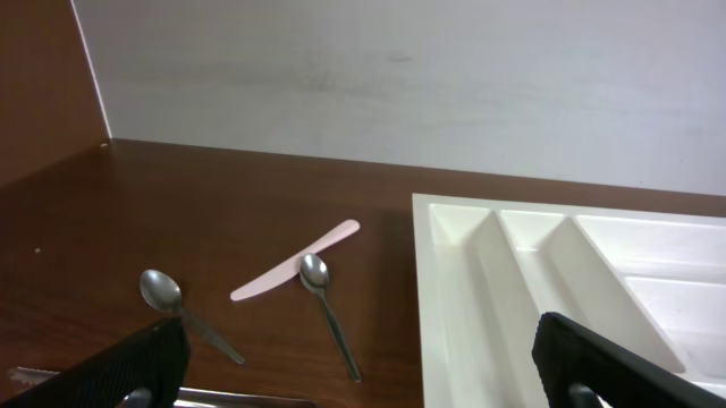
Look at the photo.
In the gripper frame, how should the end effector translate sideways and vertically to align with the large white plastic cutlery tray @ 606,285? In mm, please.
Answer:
214 millimeters right, 134 millimeters down.
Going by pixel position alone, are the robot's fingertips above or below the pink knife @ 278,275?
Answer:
Below.
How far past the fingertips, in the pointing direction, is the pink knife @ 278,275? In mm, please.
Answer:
225 millimeters.
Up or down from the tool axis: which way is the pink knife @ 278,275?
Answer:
Down.
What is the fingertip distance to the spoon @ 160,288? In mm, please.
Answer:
289 millimeters.
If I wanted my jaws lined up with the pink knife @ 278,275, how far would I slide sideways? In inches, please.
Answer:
3.3 inches left.
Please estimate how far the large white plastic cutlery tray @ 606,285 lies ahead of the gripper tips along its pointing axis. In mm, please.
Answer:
189 millimeters.
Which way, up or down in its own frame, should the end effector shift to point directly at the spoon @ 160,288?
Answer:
Down.
